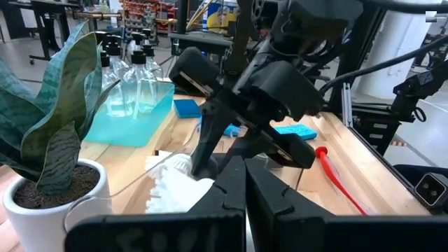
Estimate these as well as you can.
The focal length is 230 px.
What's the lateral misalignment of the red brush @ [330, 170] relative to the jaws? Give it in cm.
right: 20.1
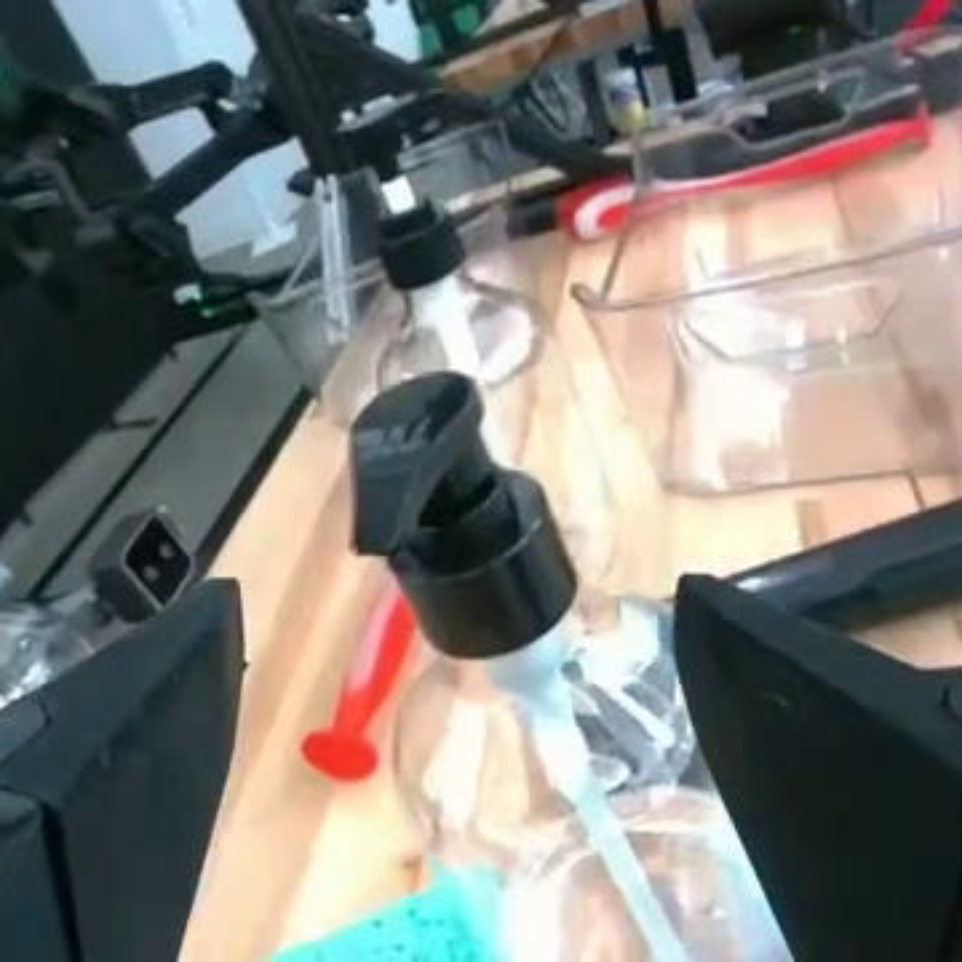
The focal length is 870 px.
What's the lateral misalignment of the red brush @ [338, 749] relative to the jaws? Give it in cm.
left: 3.3
